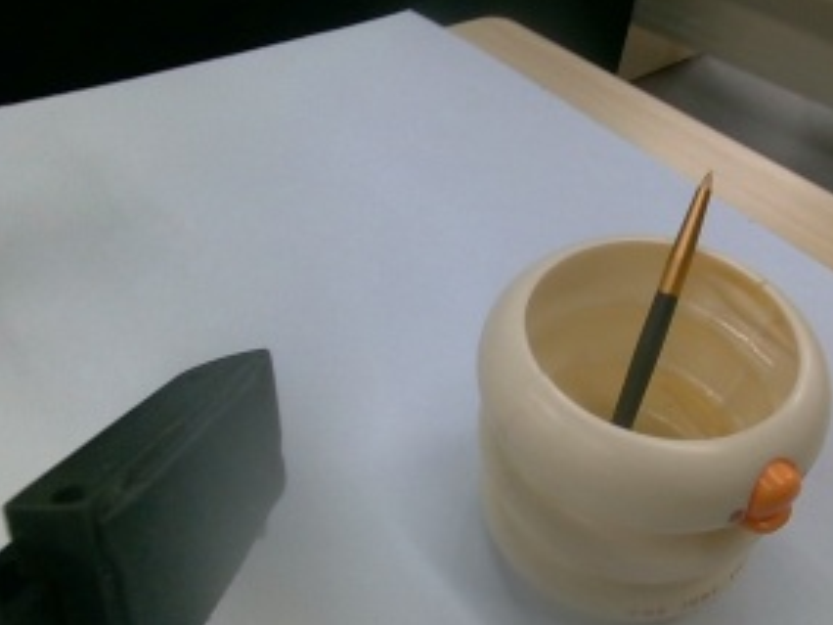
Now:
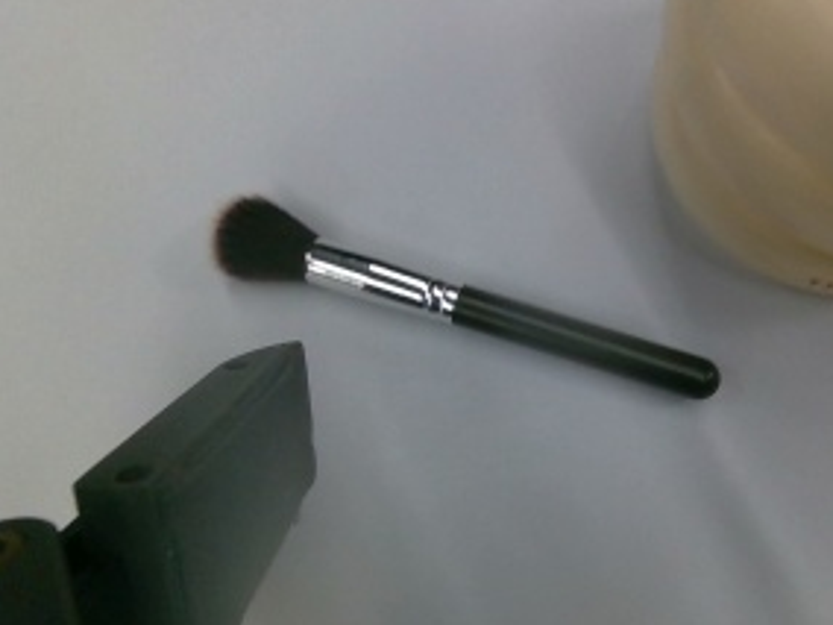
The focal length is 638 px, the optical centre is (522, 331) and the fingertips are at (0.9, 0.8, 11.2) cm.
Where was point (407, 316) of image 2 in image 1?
out of view
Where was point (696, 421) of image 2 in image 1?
out of view
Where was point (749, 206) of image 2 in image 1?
[567, 560]
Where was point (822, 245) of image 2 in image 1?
[625, 576]
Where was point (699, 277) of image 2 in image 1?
out of view
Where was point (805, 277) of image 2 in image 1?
[625, 610]
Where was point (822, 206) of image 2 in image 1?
[613, 546]
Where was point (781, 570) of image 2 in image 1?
out of view
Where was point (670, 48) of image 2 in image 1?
[487, 462]
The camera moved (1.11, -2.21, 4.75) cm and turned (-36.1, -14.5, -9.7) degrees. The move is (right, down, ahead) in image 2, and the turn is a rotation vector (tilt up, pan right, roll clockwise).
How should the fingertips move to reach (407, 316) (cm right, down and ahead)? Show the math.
Match in image 1: out of view, so can't triangulate
Depth ≈ 19.4 cm
Right of the camera = (x - centre x) × depth / focal length = (407 - 522) × 19.4 / 638 = -3.5 cm
Down from the camera = (y - centre y) × depth / focal length = (316 - 331) × 19.4 / 638 = -0.5 cm
From the fingertips = (right, down, depth) - fingertips = (-3.5, -0.5, 19.4) - (0.9, 0.8, 11.2) = (-4.4, -1.3, 8.2) cm
Between the fingers? no
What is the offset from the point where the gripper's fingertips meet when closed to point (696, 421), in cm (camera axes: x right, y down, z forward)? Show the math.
Match in image 1: out of view, so can't triangulate
Depth ≈ 18.0 cm
Right of the camera = (x - centre x) × depth / focal length = (696 - 522) × 18.0 / 638 = 4.9 cm
Down from the camera = (y - centre y) × depth / focal length = (421 - 331) × 18.0 / 638 = 2.5 cm
From the fingertips = (right, down, depth) - fingertips = (4.9, 2.5, 18.0) - (0.9, 0.8, 11.2) = (4.0, 1.7, 6.8) cm
Between the fingers? no
